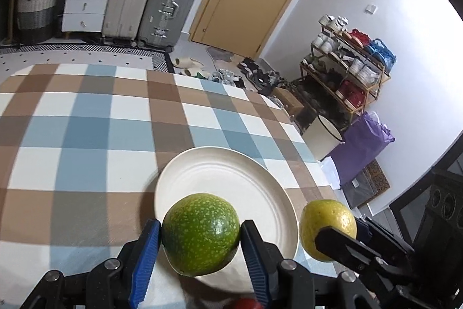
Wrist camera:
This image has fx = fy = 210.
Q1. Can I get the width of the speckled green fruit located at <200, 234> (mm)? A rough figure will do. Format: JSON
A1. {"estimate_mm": 45}

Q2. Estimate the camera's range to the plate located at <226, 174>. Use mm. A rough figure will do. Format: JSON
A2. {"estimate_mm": 300}

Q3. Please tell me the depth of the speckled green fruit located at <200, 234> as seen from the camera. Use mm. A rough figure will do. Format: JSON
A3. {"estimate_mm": 103}

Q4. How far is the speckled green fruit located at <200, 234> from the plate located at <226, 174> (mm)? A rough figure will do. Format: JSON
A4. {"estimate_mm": 202}

